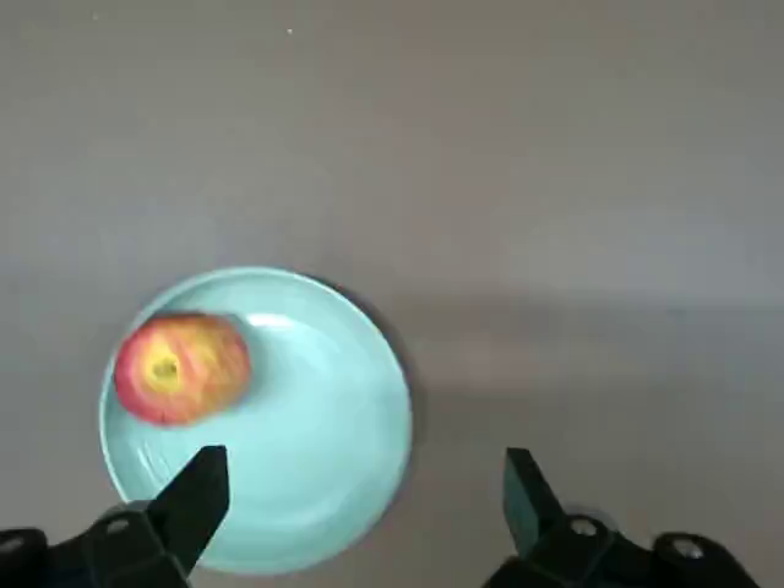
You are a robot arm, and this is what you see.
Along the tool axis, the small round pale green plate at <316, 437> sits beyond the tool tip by 16 cm.
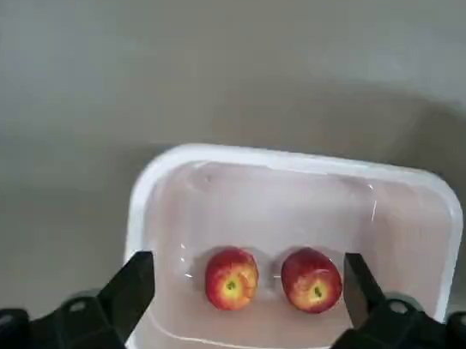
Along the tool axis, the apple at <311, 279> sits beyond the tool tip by 23 cm.
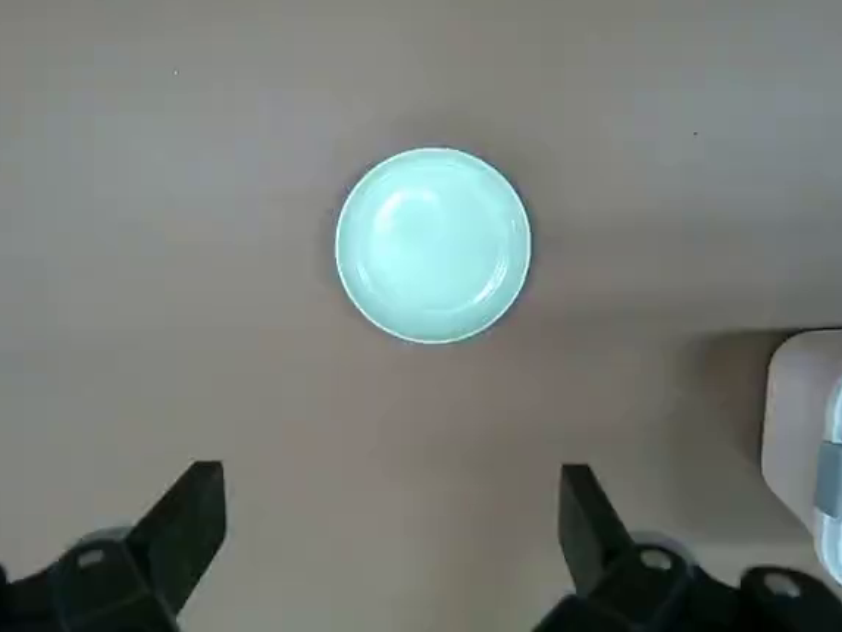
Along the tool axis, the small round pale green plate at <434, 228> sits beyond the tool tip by 45 cm.
